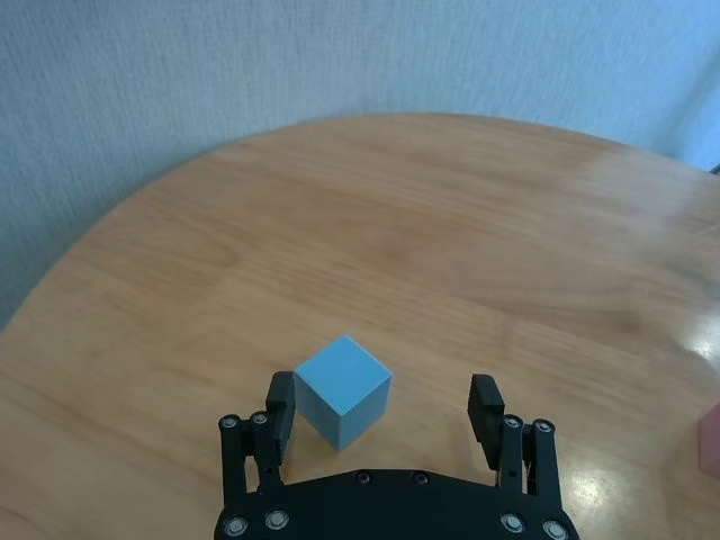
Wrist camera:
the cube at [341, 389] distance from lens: 0.179 m
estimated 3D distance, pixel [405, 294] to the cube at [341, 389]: 0.102 m
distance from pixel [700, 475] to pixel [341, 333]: 0.176 m
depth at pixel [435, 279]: 0.280 m
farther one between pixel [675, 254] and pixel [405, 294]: pixel [675, 254]
